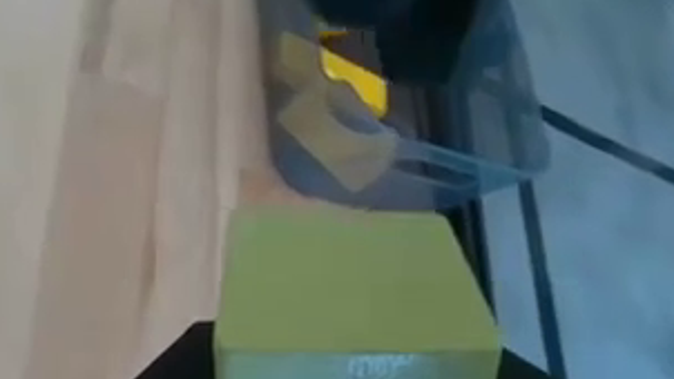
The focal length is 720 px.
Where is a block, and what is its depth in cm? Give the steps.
Location: (358, 335)
Edge pixels: (217, 376), (496, 376)
Size in pixels = 496 - 217 = 279 px
Physical size ≈ 3.0 cm
Distance from the camera = focal length * physical size / size in pixels = 720 * 3.0 / 279 = 7.7 cm
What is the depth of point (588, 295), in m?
2.00
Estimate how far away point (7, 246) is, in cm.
30.5
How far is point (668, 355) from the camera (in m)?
2.10
